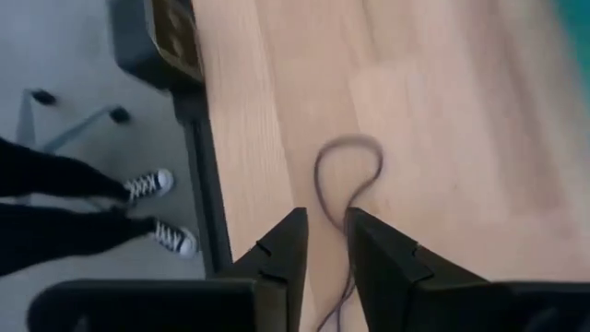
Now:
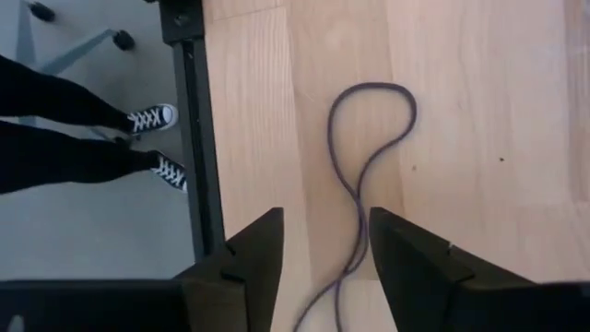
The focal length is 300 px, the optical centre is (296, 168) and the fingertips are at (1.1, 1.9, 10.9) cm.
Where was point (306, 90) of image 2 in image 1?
[294, 149]
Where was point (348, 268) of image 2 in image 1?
[345, 295]
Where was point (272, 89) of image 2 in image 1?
[266, 149]
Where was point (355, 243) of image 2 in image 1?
[347, 276]
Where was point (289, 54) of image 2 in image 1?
[278, 123]
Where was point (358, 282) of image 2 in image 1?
[352, 309]
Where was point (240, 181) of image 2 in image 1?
[245, 227]
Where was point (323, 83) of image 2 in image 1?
[306, 144]
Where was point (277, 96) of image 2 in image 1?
[271, 154]
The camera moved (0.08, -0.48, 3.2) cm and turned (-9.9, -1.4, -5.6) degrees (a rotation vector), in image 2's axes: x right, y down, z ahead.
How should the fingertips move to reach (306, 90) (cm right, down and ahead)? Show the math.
Same point in image 1: (294, 149)
Lens distortion: small
With the camera's turn undone = (294, 149) rotated by (9.9, 1.4, 5.6) degrees = (306, 96)
Shift in y = 96 - 90 = 6 px, too small to triangulate
Depth ≈ 14.4 cm
Right of the camera = (x - centre x) × depth / focal length = (306 - 296) × 14.4 / 300 = 0.5 cm
Down from the camera = (y - centre y) × depth / focal length = (90 - 168) × 14.4 / 300 = -3.7 cm
Offset = (right, down, depth) - fingertips = (0.5, -3.7, 14.4) - (1.1, 1.9, 10.9) = (-0.6, -5.6, 3.5) cm
Between the fingers? no
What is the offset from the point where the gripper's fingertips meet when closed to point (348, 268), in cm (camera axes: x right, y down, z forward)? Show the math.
Same point in image 1: (345, 295)
Lens distortion: small
With the camera's turn undone = (345, 295) rotated by (9.9, 1.4, 5.6) degrees = (340, 242)
Shift in y = 242 - 268 = -26 px
Pixels from centre = 242 - 168 = 74 px
Depth = (focal length × move down - pixels from centre × move ahead) / shift = (300 × (-0.48) - 74 × 3.2) / (-26) = (-144 - 236.8) / (-26) = -380.8 / (-26) = 14.6 cm
Right of the camera = (x - centre x) × depth / focal length = (348 - 296) × 14.6 / 300 = 2.5 cm
Down from the camera = (y - centre y) × depth / focal length = (268 - 168) × 14.6 / 300 = 4.9 cm
Offset = (right, down, depth) - fingertips = (2.5, 4.9, 14.6) - (1.1, 1.9, 10.9) = (1.4, 3.0, 3.7) cm
Between the fingers? no
